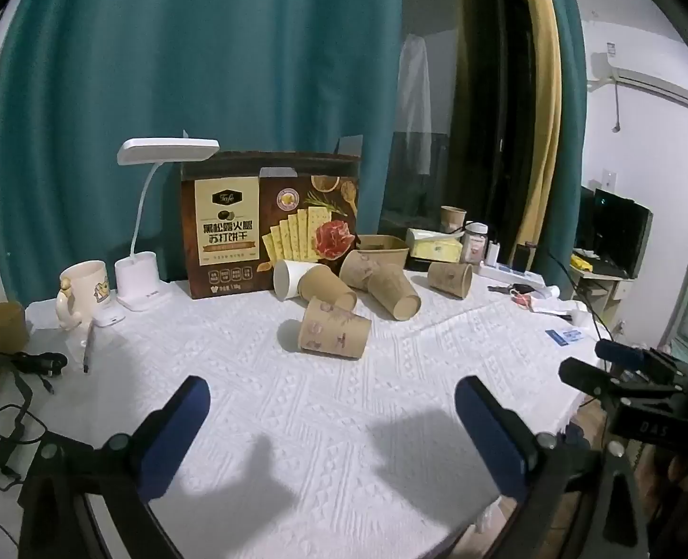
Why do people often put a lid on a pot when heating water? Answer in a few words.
To make it boil faster

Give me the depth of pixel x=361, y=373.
35.2 centimeters

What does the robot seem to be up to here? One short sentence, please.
It seems to be getting ready to pick up or tidy the paper cups lying on the table.

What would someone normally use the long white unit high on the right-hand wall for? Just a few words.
Cooling or heating the room

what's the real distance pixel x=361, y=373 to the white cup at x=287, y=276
21.5 centimeters

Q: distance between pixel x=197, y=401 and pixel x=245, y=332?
33.6 centimeters

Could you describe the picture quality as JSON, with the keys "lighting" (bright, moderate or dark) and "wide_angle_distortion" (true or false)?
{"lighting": "moderate", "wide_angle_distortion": true}

